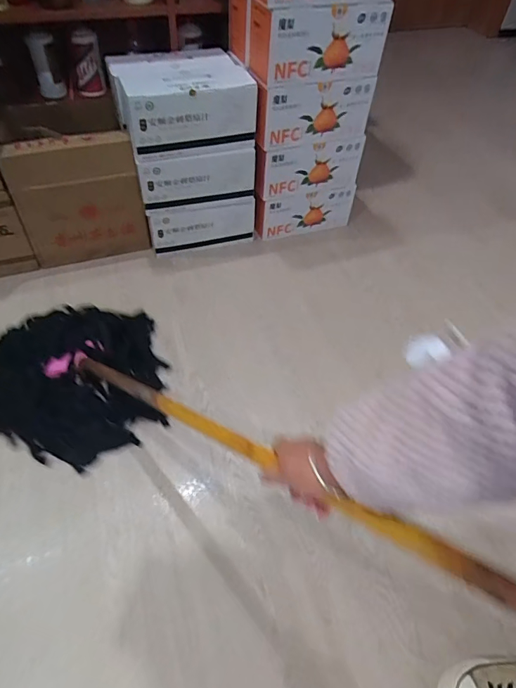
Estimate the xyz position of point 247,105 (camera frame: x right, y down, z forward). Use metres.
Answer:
(-0.025, -0.573, 1.046)

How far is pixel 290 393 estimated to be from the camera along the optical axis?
3.274 ft

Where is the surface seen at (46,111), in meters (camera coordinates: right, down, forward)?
(-0.517, -0.567, 1.059)

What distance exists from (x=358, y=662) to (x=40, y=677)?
50.8cm

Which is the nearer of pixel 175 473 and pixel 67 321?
pixel 175 473

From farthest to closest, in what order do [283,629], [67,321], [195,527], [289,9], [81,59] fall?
1. [81,59]
2. [67,321]
3. [289,9]
4. [195,527]
5. [283,629]

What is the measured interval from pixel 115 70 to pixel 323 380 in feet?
2.856

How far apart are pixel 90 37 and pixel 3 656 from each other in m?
1.349

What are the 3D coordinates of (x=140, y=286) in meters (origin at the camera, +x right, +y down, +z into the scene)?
(-0.329, -0.160, 1.214)

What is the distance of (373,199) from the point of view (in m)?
1.710

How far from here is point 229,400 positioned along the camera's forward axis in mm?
998

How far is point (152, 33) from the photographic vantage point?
3.604ft

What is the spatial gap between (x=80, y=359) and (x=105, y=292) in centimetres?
27.6

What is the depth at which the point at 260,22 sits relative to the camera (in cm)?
96.3

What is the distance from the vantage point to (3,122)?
1031 mm

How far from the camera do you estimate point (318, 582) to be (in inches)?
30.31

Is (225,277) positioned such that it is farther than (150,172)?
Yes

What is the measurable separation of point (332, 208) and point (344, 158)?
154 mm

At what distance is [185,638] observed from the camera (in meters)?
0.720

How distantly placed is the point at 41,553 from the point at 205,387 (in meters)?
0.450

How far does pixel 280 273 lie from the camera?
133.1cm

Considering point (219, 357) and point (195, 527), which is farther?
point (219, 357)

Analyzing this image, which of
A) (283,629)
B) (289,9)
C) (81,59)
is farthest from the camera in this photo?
(81,59)
